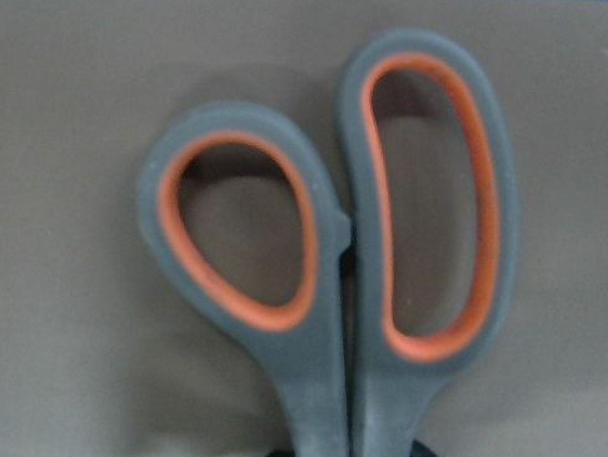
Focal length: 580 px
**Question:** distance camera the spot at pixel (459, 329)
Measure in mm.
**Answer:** Roughly 132 millimeters.

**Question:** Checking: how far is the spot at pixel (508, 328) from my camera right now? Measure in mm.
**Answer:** I'd estimate 142 millimeters.

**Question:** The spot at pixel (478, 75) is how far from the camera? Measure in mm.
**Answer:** Around 128 millimeters.

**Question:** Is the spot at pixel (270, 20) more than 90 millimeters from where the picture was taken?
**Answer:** Yes.

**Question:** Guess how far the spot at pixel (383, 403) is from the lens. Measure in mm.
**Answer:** Approximately 127 millimeters.

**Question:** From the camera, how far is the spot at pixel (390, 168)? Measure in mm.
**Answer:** Somewhere near 132 millimeters.

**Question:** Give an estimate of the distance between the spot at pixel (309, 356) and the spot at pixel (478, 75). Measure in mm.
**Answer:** Just about 71 millimeters.

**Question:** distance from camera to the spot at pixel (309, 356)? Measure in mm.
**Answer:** It's roughly 123 millimeters from the lens.

